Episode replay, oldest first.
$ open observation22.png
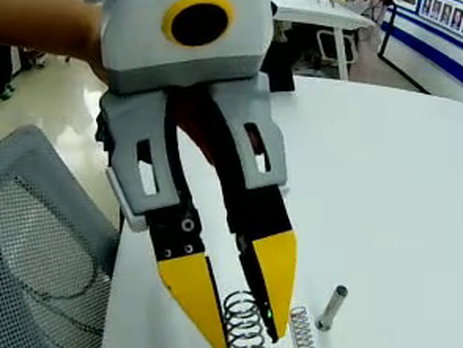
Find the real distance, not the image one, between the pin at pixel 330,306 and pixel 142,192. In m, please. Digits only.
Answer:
0.20
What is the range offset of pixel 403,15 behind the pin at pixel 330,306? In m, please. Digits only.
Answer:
3.04
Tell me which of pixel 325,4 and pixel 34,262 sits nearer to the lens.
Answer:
pixel 34,262
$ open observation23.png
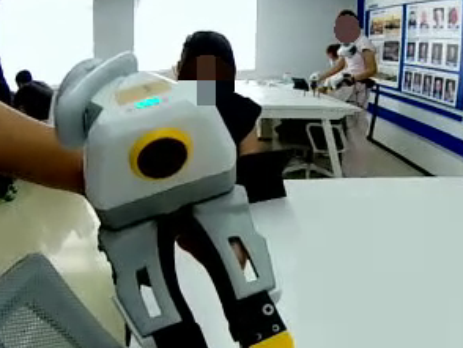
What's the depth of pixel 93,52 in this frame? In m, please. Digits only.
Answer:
4.32
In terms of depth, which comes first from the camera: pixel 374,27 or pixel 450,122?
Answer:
pixel 450,122
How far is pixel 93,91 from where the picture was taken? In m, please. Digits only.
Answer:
0.15
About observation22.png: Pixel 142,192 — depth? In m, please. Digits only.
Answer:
0.14
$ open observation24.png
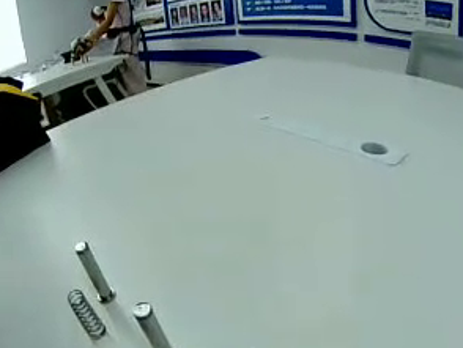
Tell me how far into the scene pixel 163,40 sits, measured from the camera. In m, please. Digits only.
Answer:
3.87
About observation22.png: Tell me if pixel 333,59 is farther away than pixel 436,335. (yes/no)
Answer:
Yes
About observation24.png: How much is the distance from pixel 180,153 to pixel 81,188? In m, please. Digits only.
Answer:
0.16
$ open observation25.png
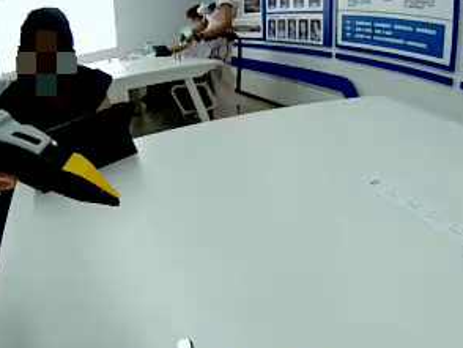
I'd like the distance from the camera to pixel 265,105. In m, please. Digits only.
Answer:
3.97
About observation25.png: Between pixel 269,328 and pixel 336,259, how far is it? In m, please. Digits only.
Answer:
0.13
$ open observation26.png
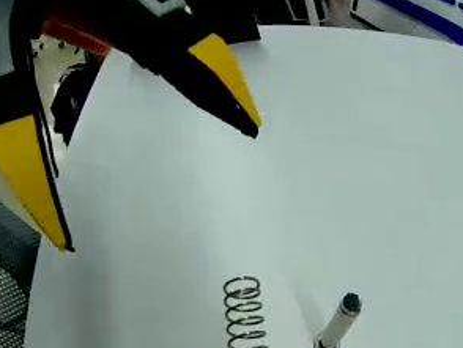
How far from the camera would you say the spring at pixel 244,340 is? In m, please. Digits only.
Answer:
0.19
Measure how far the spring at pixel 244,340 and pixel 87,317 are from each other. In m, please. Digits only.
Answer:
0.11
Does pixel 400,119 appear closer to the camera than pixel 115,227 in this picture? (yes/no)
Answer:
No
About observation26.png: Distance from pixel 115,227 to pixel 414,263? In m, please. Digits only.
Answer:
0.24
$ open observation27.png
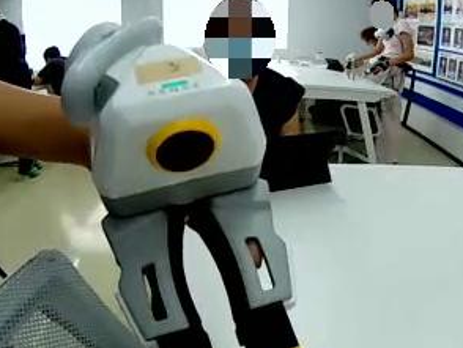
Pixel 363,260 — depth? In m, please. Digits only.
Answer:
0.45
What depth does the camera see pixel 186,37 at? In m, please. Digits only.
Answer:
4.34
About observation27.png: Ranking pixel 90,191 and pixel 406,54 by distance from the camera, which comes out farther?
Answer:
pixel 90,191
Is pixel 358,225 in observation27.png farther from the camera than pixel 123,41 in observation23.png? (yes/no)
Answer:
No
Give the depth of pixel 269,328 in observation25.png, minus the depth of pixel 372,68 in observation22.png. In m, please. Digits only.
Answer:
-2.19
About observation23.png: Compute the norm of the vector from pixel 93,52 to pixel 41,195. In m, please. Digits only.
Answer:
2.49
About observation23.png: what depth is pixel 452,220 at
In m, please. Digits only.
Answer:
0.63
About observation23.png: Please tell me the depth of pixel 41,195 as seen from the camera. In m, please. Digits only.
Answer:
2.80
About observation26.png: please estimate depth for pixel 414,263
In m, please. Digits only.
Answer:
0.23
